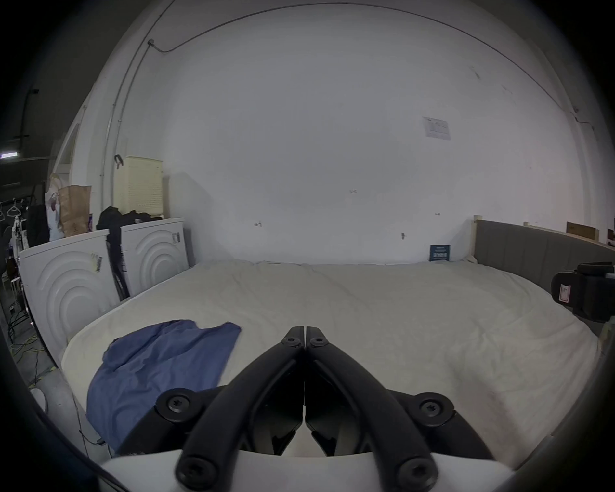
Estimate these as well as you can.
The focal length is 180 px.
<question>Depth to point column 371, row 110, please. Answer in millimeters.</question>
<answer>Point column 371, row 110 sits about 983 mm away.</answer>
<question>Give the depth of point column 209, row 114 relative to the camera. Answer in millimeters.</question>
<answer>Looks like 1116 mm.</answer>
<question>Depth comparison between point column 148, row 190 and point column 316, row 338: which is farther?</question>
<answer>point column 148, row 190</answer>
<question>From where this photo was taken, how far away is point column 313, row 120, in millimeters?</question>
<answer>Close to 1051 mm.</answer>
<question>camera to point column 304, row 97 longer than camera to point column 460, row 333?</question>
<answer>Yes.</answer>
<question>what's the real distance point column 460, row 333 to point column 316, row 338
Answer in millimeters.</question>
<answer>Somewhere around 559 mm.</answer>
